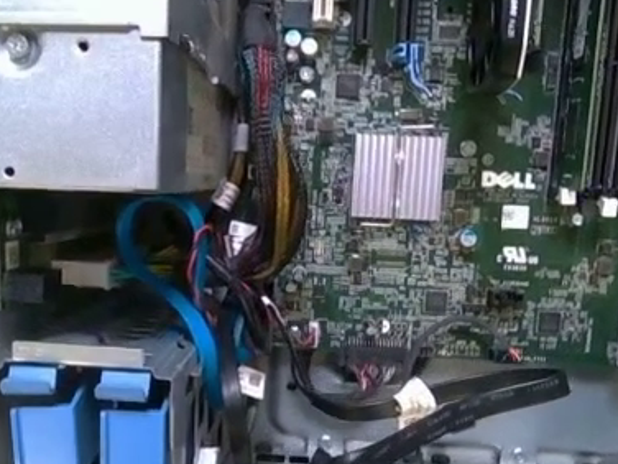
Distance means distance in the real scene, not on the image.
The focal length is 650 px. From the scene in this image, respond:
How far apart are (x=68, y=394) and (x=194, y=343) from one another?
0.176ft

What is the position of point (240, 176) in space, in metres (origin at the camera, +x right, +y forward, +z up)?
(-0.035, 0.329, 0.027)

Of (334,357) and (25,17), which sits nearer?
(25,17)

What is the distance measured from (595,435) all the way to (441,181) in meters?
0.167

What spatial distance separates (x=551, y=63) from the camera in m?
0.325

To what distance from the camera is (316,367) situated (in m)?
0.348

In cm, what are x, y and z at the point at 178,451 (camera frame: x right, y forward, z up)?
(-4.5, 21.7, -7.6)

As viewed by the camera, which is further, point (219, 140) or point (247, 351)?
point (219, 140)

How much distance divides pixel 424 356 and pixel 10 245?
0.698 feet

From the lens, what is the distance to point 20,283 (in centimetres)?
21.7

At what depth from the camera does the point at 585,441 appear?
0.355 metres

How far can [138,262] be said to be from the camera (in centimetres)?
26.5

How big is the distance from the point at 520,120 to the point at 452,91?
36 millimetres

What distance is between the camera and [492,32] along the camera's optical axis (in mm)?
267

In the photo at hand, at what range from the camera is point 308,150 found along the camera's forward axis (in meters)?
0.330

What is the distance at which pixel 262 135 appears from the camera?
25.6 centimetres

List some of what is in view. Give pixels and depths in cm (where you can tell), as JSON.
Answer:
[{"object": "flat black cable", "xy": [456, 402]}, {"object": "motherboard", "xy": [521, 269], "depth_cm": 33.5}, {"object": "silver heatsink", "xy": [398, 175], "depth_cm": 32.3}]

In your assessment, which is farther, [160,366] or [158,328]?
[158,328]
